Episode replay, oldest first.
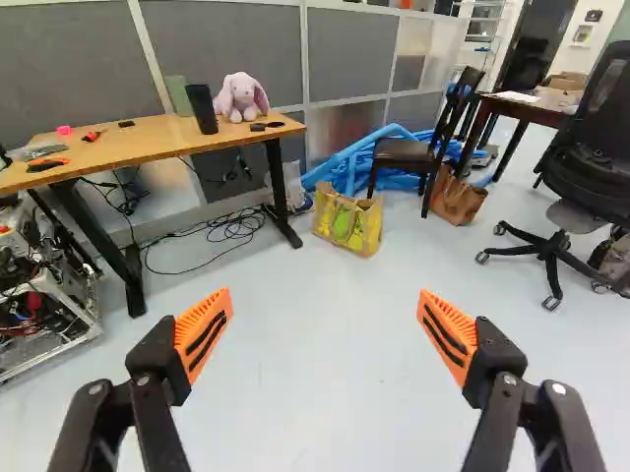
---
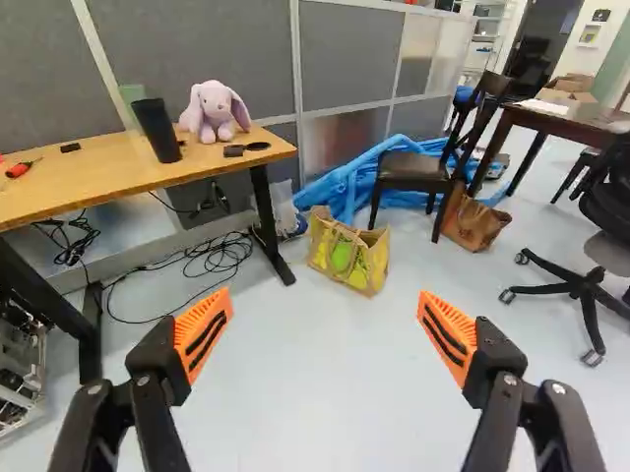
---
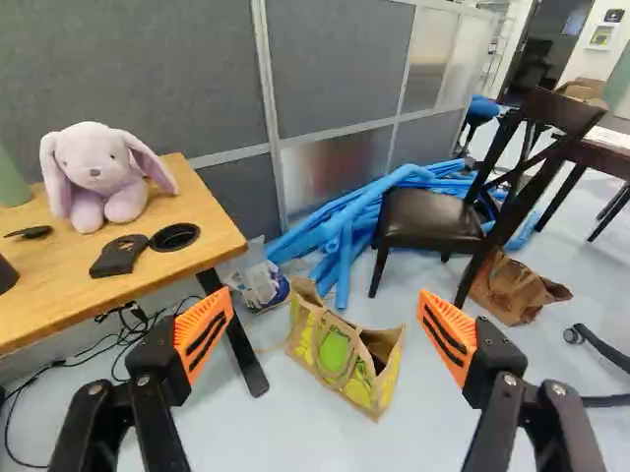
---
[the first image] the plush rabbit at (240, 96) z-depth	1.05 meters
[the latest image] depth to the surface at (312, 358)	0.94 meters
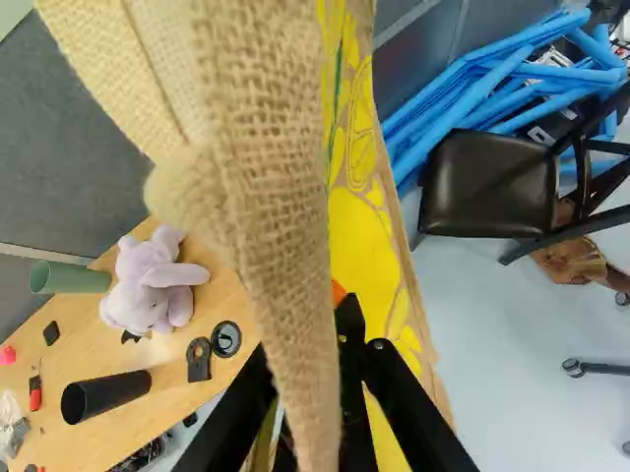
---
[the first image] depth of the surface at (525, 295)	1.24 meters
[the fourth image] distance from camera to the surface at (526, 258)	1.12 meters
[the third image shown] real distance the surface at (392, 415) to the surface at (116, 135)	1.12 meters
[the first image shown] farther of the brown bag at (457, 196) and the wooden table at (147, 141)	The brown bag
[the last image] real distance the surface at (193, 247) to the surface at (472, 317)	1.22 meters
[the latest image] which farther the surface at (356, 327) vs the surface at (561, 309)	The surface at (561, 309)
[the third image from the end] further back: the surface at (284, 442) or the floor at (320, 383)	The floor at (320, 383)
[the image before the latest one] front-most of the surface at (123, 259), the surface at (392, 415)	The surface at (123, 259)
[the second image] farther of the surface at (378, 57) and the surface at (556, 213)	The surface at (556, 213)
